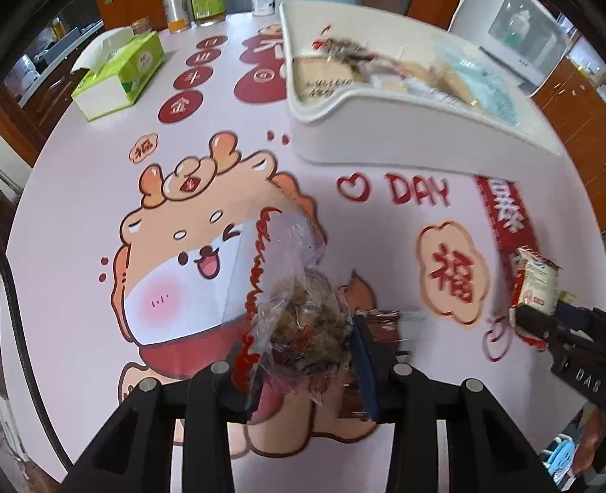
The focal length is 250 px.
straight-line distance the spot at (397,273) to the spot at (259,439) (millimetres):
159
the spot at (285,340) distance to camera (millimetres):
85
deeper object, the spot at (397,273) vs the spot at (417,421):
spot at (397,273)
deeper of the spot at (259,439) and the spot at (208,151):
spot at (208,151)
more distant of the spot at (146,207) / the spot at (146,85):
spot at (146,85)
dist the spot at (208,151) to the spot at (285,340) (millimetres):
187
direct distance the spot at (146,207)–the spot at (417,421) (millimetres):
228
